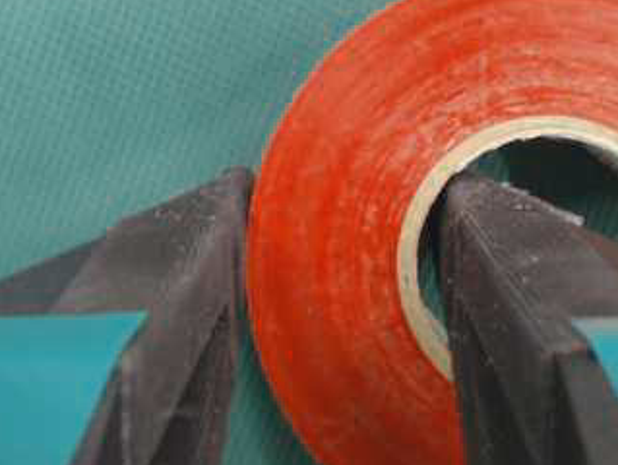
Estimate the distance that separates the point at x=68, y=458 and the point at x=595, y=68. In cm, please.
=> 8.7 centimetres
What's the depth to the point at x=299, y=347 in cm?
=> 15.2 centimetres
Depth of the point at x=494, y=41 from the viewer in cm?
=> 14.9 centimetres
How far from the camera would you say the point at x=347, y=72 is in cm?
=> 15.0 centimetres
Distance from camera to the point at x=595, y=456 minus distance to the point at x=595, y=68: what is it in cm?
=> -6.4 centimetres
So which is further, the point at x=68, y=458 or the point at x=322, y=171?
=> the point at x=322, y=171
